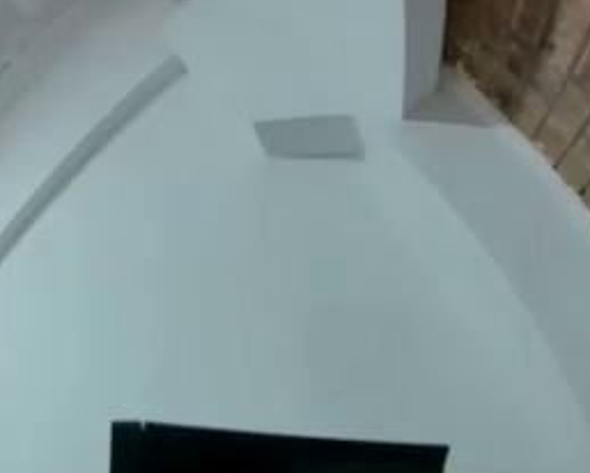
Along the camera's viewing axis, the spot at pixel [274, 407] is 709 mm out.
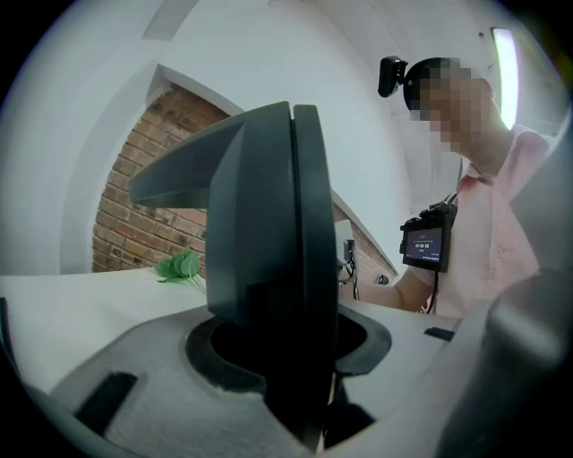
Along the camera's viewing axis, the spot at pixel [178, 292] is 325 mm out.
